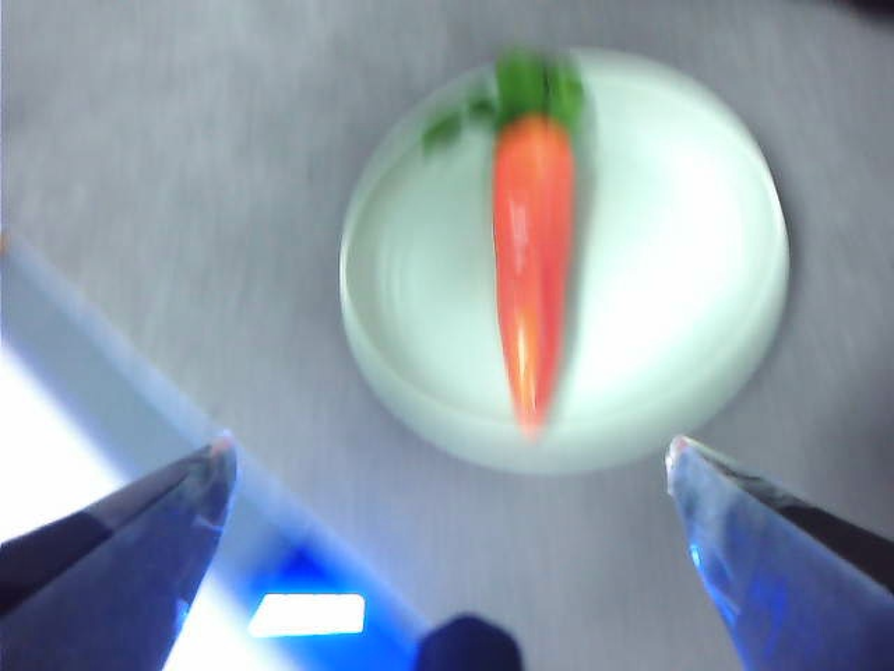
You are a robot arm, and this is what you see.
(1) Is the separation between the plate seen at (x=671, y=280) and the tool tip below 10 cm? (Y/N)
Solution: N
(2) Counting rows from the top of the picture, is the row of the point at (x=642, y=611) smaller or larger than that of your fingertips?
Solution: larger
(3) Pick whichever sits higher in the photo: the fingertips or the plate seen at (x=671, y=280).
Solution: the plate seen at (x=671, y=280)
